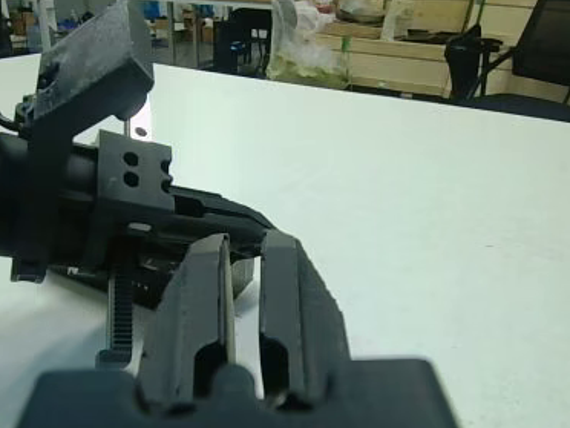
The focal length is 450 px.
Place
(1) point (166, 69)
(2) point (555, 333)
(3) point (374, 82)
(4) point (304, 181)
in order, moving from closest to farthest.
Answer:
(2) point (555, 333) → (4) point (304, 181) → (1) point (166, 69) → (3) point (374, 82)

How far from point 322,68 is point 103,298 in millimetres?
2691

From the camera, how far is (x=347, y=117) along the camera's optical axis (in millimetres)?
600

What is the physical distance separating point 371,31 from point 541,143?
8.447ft

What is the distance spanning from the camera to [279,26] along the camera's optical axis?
9.101 feet

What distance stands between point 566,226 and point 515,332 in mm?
154

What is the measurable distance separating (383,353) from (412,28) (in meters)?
3.06

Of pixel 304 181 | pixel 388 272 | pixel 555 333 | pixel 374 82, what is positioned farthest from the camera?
pixel 374 82

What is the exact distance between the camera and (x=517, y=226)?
348 mm

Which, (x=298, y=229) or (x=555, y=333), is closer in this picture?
(x=555, y=333)

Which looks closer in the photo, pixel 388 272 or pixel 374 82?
pixel 388 272

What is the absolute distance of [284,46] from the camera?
2788 mm

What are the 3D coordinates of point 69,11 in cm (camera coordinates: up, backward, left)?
(198.5, -454.0, 212.2)

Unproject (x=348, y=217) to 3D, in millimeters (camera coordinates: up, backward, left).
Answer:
(-3, -344, -47)

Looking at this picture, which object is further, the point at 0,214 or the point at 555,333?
the point at 555,333

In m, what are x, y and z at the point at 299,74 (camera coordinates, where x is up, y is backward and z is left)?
(0.808, -2.778, -0.079)

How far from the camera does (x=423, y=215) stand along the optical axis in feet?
1.17

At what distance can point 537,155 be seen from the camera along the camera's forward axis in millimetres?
499

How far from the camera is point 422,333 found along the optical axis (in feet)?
0.75

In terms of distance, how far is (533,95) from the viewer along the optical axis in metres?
2.48

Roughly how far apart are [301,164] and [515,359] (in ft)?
0.87

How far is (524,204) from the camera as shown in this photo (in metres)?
0.39

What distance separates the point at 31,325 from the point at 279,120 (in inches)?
16.57
